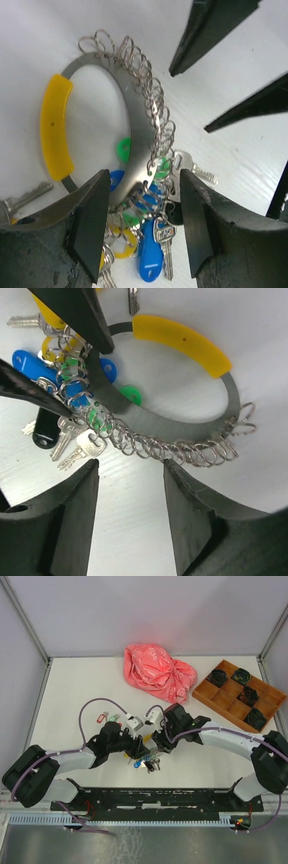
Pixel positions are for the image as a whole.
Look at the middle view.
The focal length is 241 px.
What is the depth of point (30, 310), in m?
0.191
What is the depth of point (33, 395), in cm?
11.1
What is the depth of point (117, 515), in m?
0.224
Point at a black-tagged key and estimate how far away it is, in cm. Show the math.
Position in the image: (45, 433)
Endpoints: (34, 426), (60, 432)
Size in pixels = √((60 - 34)² + (432 - 426)²) = 27 px
Actual size ≈ 2.2 cm
Depth = focal length × actual size / size in pixels = 241 × 2.2 / 27 = 19.6 cm
